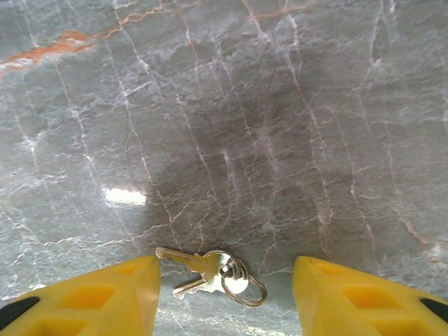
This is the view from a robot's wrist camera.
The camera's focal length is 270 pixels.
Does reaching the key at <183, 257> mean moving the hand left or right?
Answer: Left, no doubt.
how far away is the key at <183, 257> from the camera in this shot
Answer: Maybe 10 centimetres.
